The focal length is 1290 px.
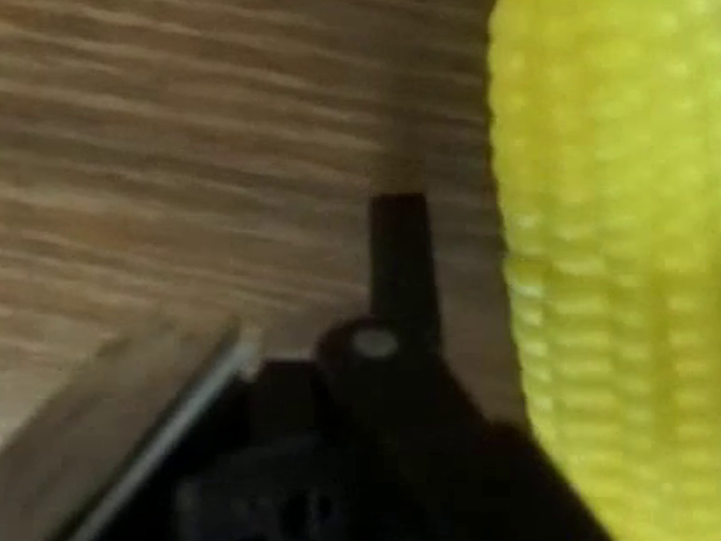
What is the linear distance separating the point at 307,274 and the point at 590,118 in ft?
0.181

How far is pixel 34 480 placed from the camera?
10.6 cm

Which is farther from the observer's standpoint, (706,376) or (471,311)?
(471,311)

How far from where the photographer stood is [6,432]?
0.202 meters

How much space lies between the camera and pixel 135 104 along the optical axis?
0.588ft

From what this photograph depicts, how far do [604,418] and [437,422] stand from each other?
0.060 m

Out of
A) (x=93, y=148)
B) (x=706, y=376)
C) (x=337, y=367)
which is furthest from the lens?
(x=93, y=148)

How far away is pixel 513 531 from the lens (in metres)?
0.093

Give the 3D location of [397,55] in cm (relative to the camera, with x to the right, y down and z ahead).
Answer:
(0.5, -3.0, 17.5)

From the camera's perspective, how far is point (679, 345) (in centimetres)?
15.7

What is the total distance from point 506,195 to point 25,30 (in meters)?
0.070

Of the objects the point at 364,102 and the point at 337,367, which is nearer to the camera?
the point at 337,367

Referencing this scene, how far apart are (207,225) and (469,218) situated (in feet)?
0.123

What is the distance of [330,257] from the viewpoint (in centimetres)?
18.8

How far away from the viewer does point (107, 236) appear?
0.616 ft

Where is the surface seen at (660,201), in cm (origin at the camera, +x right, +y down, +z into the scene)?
(3.6, -0.8, 15.2)

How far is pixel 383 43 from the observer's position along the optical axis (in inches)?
6.86

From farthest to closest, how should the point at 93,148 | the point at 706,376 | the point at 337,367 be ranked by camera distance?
the point at 93,148 → the point at 706,376 → the point at 337,367

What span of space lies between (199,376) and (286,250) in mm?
70

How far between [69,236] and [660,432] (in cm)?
8.7

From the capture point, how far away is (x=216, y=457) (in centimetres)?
11.5

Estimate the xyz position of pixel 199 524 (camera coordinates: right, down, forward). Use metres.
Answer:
(-0.014, 0.022, 0.117)
